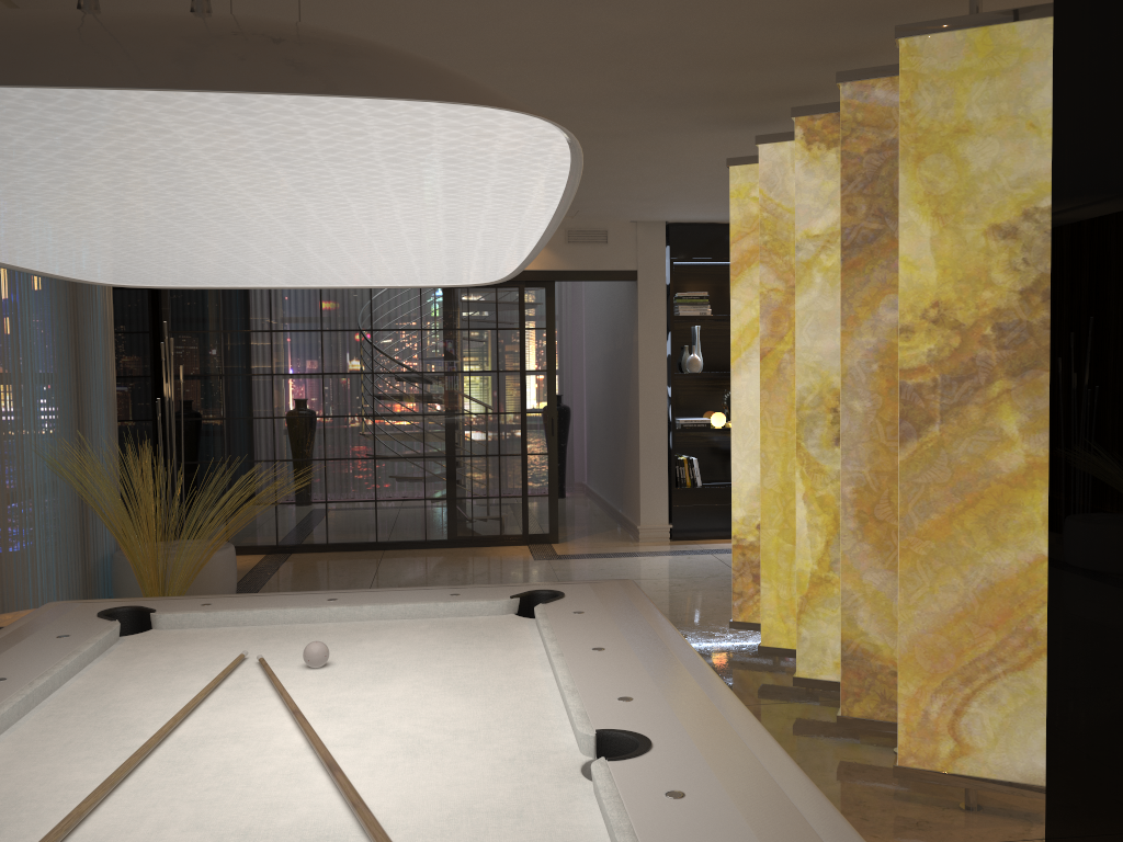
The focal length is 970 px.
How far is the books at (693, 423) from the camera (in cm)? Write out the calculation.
Opposite edges: (674, 422), (711, 422)
Real span ≈ 30.9 cm
Span in the image = 711 - 674 = 37 px
Distance = focal length · real span / span in the image = 970 · 30.9 / 37 = 810.1 cm
